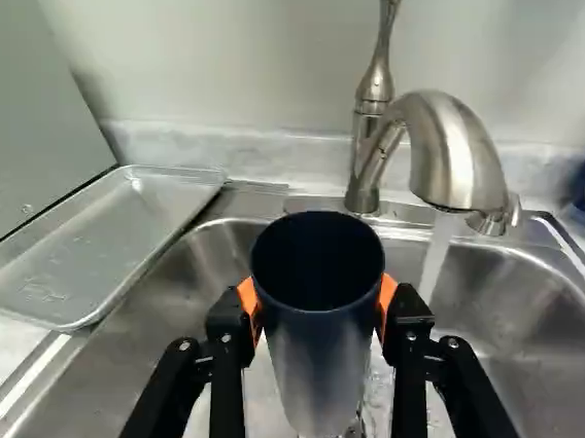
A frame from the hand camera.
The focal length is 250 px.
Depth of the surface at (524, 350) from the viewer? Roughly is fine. 30 cm
